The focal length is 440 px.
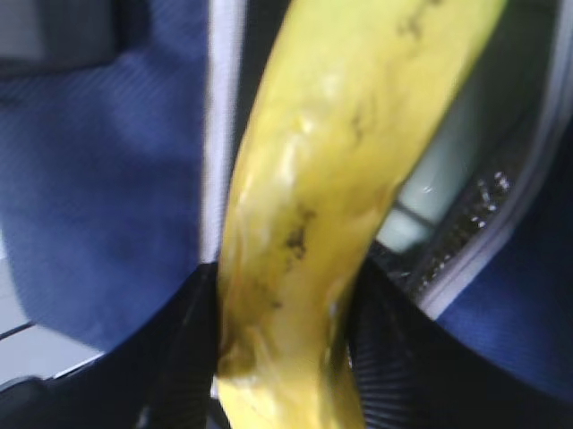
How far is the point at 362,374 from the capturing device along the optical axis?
10.4 centimetres

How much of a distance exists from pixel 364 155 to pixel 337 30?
2.2 centimetres

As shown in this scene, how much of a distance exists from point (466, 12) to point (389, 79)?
15 mm

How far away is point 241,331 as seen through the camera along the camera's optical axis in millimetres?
95

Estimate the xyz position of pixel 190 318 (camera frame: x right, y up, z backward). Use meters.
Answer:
(-0.019, -0.024, -0.087)

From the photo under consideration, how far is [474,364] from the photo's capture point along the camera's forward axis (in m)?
0.072

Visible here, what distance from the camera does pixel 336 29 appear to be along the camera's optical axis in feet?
0.232

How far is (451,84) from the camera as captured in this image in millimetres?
75

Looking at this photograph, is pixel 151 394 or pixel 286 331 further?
pixel 286 331

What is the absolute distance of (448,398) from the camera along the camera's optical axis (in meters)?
0.062

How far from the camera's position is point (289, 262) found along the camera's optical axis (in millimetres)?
87

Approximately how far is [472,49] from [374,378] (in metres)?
0.067

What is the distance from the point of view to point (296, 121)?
77mm

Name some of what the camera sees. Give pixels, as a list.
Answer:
- lunch box (429, 192)

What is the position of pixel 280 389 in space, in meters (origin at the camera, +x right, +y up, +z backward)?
(-0.002, -0.042, -0.096)

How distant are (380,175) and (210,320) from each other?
0.167 feet

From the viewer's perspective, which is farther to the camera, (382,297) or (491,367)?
(382,297)
